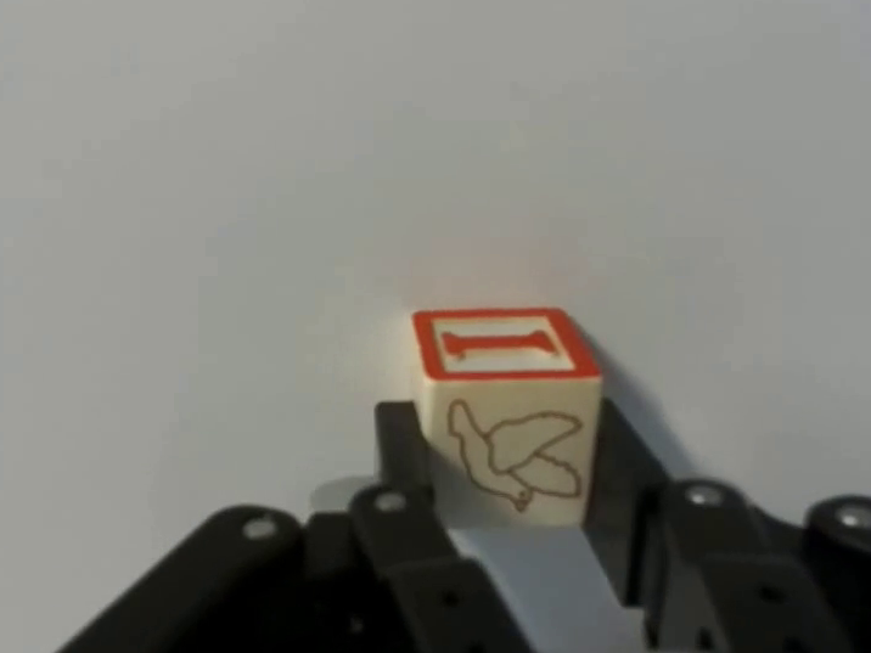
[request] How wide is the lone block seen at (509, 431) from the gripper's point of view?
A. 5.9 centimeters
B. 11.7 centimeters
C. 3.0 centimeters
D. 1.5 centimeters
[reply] C.
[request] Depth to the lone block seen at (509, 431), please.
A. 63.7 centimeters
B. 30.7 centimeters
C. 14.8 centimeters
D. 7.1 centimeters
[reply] C.
